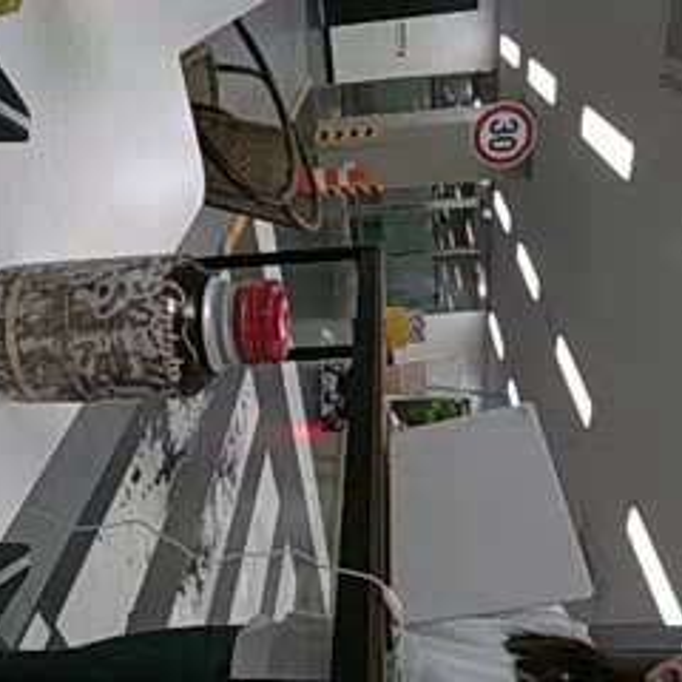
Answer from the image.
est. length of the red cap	3 centimeters
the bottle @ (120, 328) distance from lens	25 centimeters
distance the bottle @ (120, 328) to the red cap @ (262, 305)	6 centimeters
